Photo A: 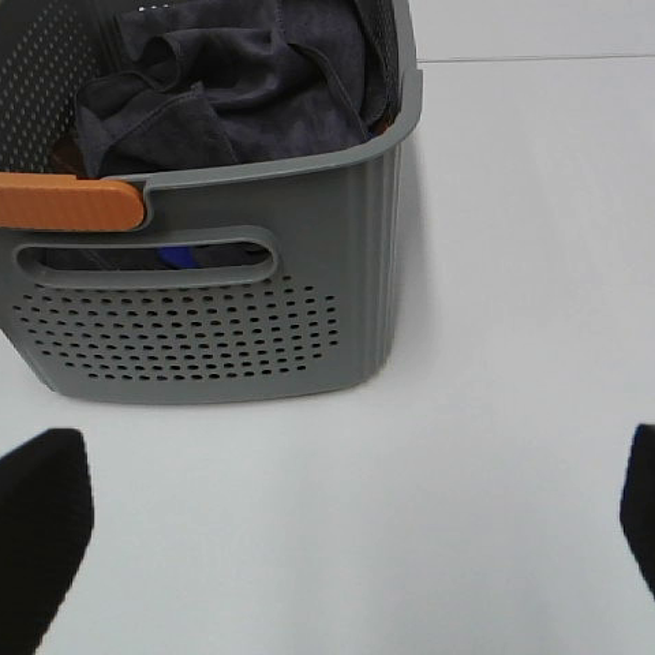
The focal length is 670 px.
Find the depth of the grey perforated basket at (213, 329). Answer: About 36.0 cm.
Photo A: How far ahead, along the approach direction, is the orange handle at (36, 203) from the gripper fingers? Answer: About 17.4 cm.
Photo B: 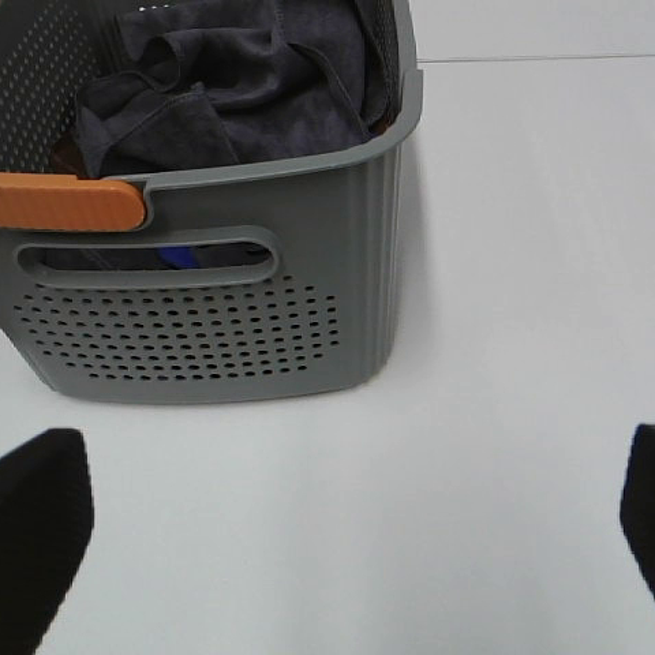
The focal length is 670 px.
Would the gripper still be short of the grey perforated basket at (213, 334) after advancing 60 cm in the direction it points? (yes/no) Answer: No.
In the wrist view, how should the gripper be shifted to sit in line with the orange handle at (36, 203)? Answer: Left: 13.0 cm, up: 1.0 cm.
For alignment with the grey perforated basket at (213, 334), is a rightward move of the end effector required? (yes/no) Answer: No.
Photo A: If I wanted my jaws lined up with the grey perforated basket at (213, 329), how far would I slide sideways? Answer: Left: 7.5 cm.
